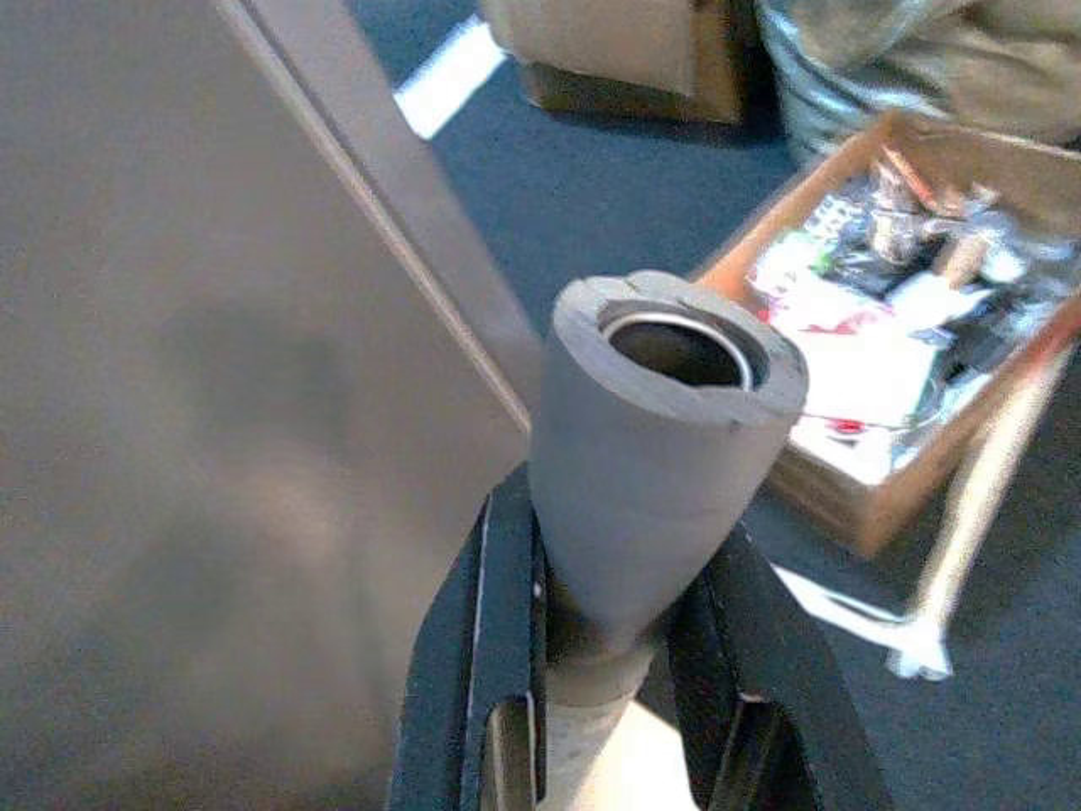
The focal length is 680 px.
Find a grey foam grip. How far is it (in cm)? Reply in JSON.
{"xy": [647, 463], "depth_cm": 6.1}
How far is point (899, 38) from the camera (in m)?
0.80
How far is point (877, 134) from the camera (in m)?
0.89
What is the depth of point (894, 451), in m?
0.70
